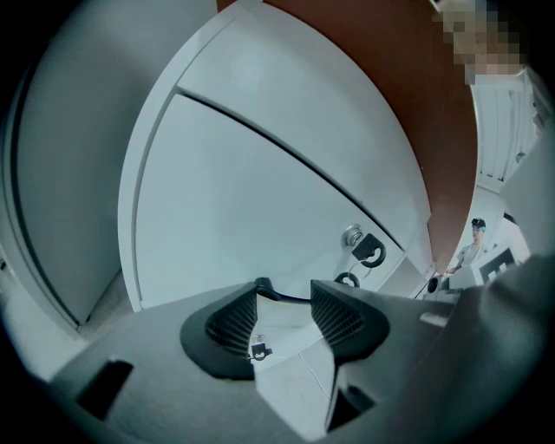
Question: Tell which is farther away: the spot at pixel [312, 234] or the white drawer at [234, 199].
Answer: The spot at pixel [312, 234].

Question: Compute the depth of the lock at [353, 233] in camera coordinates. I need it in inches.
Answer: 4.0 in.

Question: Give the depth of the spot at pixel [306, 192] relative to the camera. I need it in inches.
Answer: 3.1 in.

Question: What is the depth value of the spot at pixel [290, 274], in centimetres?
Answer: 10.6 cm.

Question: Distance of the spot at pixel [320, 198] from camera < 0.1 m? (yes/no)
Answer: Yes.

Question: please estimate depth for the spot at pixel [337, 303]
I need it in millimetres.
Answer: 61 mm.

